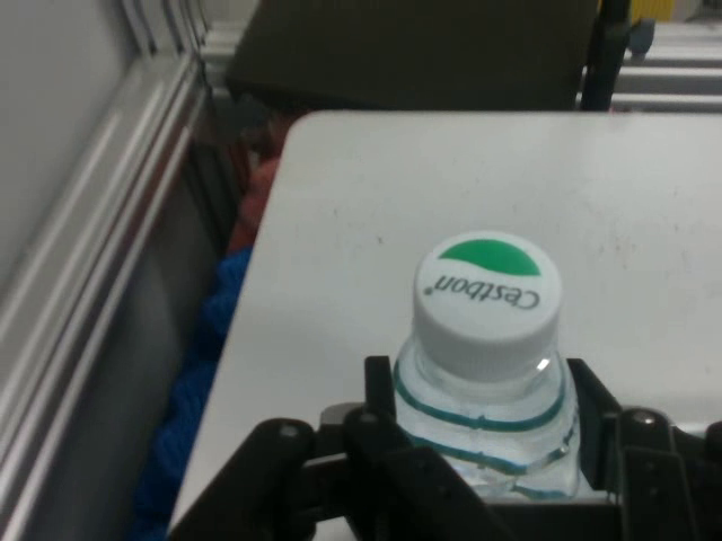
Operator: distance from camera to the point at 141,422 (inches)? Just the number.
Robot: 29.7
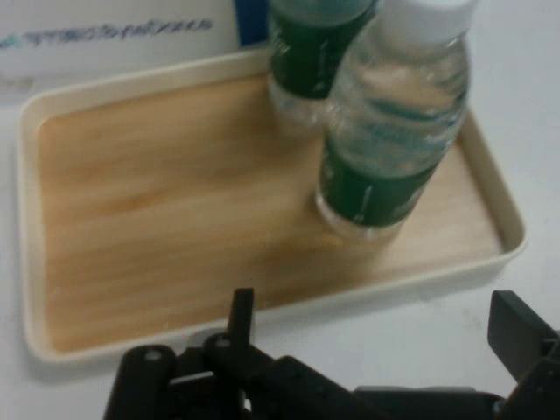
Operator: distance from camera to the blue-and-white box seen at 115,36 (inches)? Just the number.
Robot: 14.3
